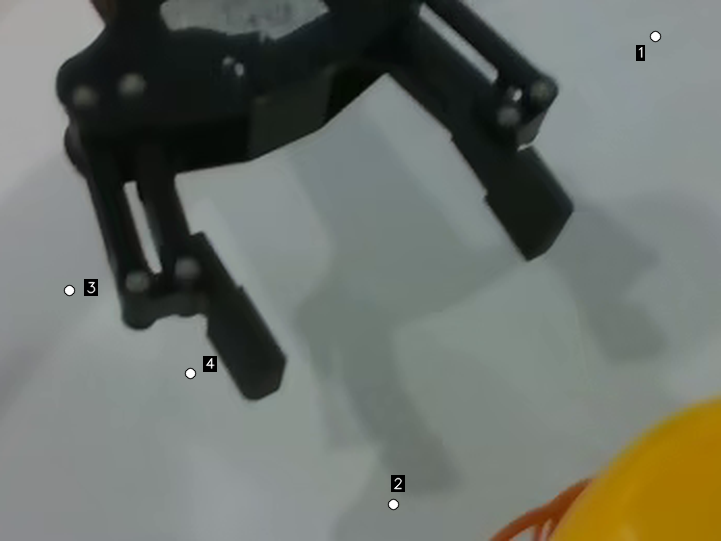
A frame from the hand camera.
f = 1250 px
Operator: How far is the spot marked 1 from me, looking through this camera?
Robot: Approx. 16.7 in.
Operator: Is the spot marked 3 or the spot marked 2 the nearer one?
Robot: The spot marked 2.
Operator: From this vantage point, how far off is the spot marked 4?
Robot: Approx. 14.6 in.
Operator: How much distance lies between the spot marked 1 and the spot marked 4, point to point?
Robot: Approx. 7.5 in.
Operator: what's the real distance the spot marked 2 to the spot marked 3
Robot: Approx. 5.7 in.
